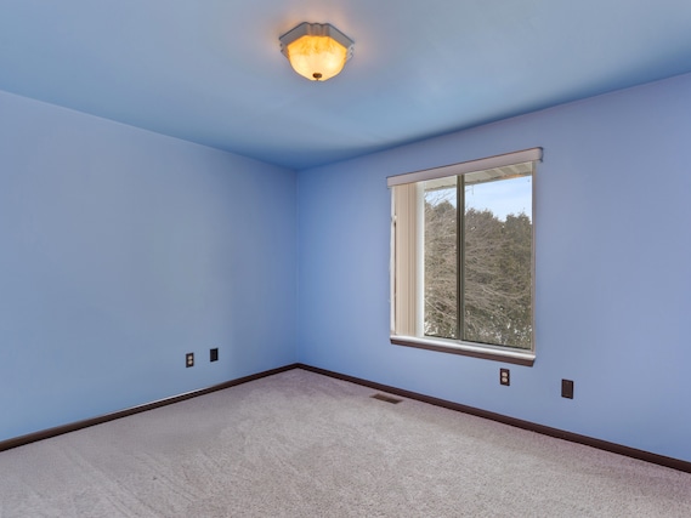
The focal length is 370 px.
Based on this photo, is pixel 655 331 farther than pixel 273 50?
Yes

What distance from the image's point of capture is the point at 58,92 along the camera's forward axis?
7.66 ft

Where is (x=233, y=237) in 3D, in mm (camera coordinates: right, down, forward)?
(-1079, -211, 3627)

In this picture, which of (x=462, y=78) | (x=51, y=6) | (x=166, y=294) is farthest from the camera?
(x=166, y=294)

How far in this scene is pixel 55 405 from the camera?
2.52 meters

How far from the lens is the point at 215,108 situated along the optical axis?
99.3 inches

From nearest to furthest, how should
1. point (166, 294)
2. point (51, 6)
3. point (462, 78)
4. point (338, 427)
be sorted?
point (51, 6), point (462, 78), point (338, 427), point (166, 294)

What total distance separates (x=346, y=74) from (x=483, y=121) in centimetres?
125

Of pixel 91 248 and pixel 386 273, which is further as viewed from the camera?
pixel 386 273

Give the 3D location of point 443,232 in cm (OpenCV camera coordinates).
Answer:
(90, -24, 342)

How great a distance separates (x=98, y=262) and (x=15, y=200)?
0.61 metres

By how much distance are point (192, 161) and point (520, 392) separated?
10.6 ft

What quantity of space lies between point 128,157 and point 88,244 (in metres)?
0.73

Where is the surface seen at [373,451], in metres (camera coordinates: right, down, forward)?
(0.17, 1.18, 2.28)

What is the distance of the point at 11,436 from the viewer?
2354 mm

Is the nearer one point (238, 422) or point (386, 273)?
point (238, 422)

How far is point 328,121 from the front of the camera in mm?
2736

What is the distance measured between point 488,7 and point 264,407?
296cm

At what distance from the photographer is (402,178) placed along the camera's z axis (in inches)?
130

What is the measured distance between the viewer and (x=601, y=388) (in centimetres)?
232

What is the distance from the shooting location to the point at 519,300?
9.65 ft

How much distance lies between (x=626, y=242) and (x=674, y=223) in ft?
0.80

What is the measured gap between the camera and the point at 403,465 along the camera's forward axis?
6.98 ft
